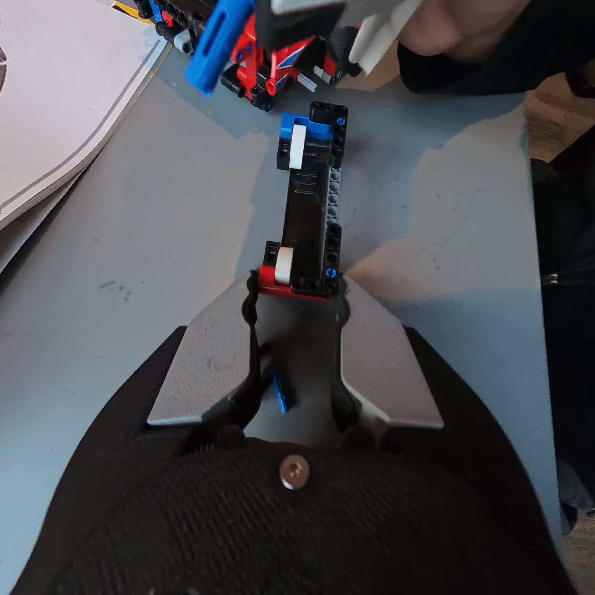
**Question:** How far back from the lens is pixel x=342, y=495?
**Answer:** 0.047 m.

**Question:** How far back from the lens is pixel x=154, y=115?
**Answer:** 0.170 m.

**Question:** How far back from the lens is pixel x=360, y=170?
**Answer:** 0.185 m.

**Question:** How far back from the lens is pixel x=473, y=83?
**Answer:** 0.184 m.

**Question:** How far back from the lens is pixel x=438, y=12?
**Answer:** 0.130 m.

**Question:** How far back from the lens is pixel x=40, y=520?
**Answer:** 0.113 m.

